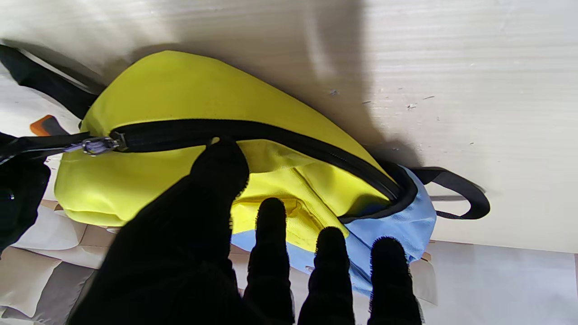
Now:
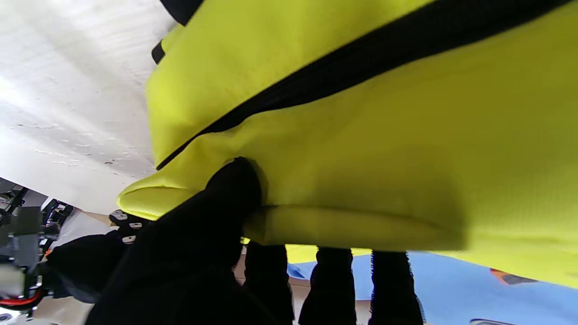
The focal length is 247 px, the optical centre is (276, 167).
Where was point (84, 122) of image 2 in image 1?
[17, 131]
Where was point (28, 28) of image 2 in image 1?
out of view
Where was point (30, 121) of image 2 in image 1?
out of view
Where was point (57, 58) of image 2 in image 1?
out of view
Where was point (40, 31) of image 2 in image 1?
out of view
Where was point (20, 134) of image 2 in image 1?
out of view
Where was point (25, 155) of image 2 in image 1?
out of view
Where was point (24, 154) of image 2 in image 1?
out of view
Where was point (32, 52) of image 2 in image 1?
out of view
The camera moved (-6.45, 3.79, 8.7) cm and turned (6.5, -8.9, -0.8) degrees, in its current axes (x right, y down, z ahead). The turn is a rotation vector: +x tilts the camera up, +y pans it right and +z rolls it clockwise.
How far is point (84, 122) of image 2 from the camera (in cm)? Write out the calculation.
Match in image 1: (17, 131)
Lens distortion: too large to triangulate
Estimated depth ≈ 27.0 cm
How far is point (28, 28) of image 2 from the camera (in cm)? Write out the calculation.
Match in image 1: out of view, so can't triangulate
Estimated depth ≈ 16.3 cm
